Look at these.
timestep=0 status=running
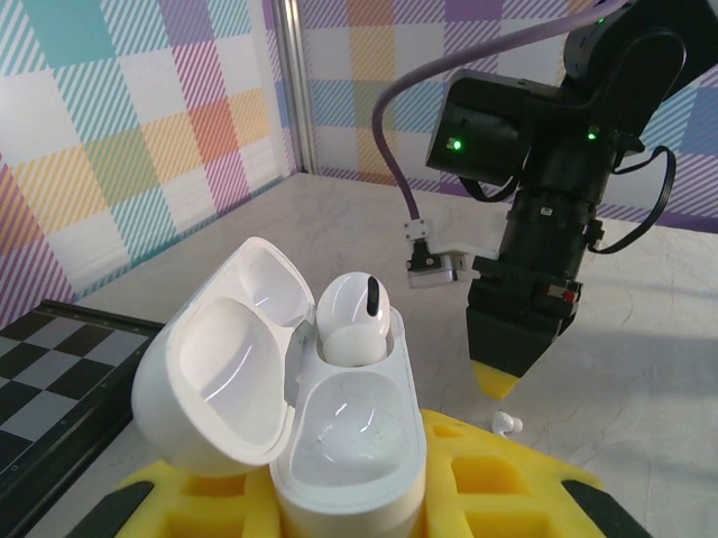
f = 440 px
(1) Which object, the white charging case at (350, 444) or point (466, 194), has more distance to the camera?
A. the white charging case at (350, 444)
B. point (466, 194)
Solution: B
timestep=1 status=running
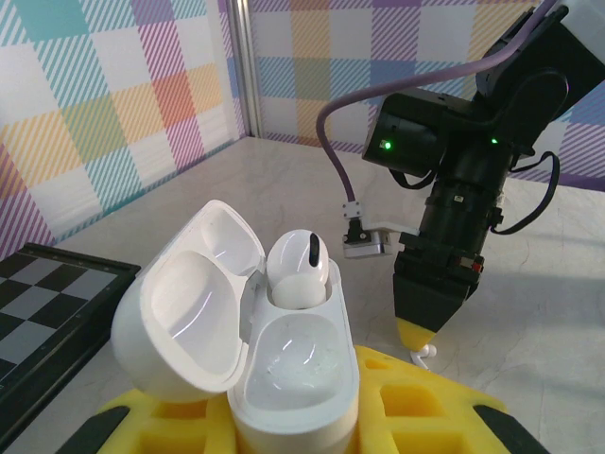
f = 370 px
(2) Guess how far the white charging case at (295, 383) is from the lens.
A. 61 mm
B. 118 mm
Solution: A
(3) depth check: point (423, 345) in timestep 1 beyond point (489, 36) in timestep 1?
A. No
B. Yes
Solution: A
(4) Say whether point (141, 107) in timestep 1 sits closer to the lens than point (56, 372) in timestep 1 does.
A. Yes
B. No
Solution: B
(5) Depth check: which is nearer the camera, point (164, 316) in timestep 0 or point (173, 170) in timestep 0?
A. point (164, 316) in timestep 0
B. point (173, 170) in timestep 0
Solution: A
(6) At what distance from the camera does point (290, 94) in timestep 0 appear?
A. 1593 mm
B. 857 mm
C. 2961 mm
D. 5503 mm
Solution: B
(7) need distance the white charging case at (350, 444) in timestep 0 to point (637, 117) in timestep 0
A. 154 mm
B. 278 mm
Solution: B
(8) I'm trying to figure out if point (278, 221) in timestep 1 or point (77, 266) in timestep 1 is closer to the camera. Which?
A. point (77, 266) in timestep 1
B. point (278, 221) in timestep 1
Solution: A
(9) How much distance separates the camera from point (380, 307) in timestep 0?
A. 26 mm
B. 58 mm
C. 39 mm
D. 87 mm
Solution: D
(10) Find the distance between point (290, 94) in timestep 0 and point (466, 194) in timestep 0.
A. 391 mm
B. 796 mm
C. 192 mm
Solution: A
